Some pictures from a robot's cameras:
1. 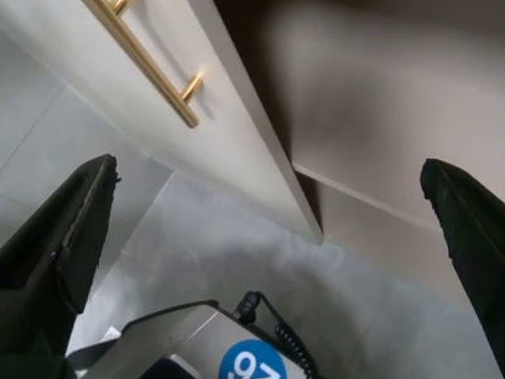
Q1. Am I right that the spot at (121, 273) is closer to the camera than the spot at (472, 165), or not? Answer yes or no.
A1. No

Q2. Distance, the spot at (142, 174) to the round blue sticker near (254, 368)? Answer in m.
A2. 0.486

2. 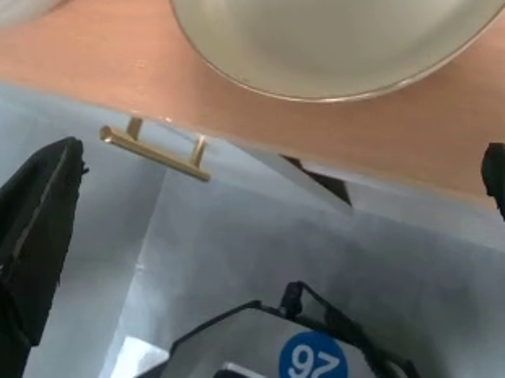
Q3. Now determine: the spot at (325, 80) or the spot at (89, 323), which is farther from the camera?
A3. spot at (89, 323)

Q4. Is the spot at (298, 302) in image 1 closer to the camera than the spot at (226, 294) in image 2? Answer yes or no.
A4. Yes

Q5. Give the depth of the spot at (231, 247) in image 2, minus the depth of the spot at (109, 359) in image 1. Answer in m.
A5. 0.369

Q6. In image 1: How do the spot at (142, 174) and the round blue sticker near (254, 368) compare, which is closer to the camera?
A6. round blue sticker near (254, 368)

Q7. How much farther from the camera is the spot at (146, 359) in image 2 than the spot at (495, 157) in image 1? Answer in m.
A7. 0.688

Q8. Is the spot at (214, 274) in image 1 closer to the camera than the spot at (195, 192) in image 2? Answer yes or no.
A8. Yes

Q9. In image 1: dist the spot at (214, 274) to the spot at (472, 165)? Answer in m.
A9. 0.593

